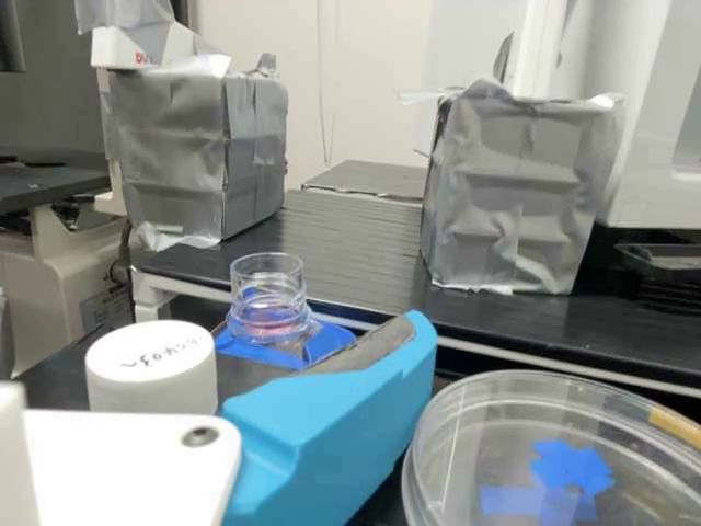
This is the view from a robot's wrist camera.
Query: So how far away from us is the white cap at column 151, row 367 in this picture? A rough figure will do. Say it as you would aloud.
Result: one hundred fifty millimetres
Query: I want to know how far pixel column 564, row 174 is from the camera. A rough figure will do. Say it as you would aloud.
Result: two hundred seventy-six millimetres
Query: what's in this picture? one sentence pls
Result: A cluttered lab-style workspace with silvery wrapped boxes on a dark surface, and a clear cup, a white round cap-like object and a shallow clear dish nearer the camera.
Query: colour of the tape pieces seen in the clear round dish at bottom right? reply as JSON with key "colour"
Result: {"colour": "blue"}
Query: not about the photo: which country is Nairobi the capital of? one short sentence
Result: Nairobi is the capital of Kenya.
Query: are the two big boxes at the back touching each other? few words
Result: No, there's a gap between them
